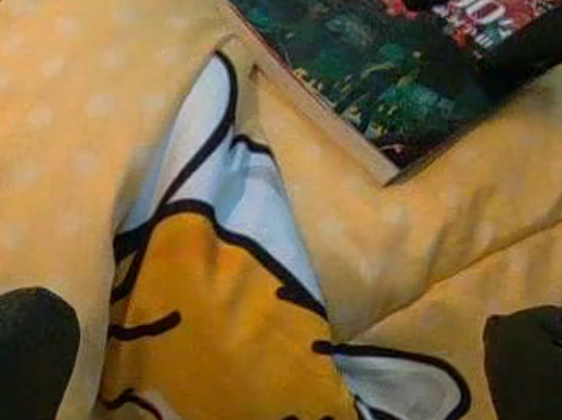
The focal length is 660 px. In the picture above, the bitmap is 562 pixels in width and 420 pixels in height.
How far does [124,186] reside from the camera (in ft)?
0.912

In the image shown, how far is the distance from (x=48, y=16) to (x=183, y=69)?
6.7cm

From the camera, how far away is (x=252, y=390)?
0.274m

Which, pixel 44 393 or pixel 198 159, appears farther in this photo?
pixel 198 159

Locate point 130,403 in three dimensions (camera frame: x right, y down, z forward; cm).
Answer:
(-6.9, 9.0, 29.5)

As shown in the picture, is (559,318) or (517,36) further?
(517,36)

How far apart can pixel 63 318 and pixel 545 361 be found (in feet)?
0.220

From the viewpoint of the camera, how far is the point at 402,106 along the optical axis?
1.155ft

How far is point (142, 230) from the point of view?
0.281 m

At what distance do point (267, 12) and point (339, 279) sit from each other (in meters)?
0.154

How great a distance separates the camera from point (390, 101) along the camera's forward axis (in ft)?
1.158

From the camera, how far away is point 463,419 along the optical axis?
0.337 m

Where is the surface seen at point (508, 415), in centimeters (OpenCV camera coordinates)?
(3.3, 3.0, 9.6)

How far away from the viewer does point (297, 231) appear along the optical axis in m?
0.295

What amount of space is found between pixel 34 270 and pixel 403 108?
7.88 inches

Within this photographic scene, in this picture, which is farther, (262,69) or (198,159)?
(262,69)

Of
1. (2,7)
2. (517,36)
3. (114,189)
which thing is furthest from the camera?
(517,36)

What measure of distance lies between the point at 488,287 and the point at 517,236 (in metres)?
0.029

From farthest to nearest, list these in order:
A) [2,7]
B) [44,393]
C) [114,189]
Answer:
[2,7], [114,189], [44,393]

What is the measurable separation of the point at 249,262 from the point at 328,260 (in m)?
0.047

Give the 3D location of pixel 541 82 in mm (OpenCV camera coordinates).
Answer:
(138, -67, 376)

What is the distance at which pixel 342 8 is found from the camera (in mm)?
391

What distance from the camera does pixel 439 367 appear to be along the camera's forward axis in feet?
1.095
